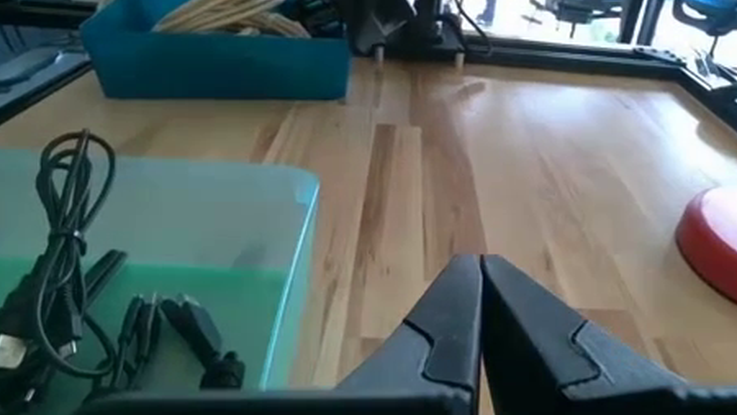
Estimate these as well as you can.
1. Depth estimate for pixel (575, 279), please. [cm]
Pixel (575, 279) sits 32.7 centimeters from the camera.
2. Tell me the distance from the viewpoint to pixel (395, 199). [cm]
From the lens, pixel (395, 199) is about 40.3 centimeters away.
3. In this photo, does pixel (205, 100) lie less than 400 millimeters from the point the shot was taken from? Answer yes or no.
no
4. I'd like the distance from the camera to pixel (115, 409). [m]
Measured from the camera, pixel (115, 409) is 0.037 meters away.
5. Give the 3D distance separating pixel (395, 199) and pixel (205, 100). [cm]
In the real scene, pixel (395, 199) and pixel (205, 100) are separated by 25.1 centimeters, point to point.
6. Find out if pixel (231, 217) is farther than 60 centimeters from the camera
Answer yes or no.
no
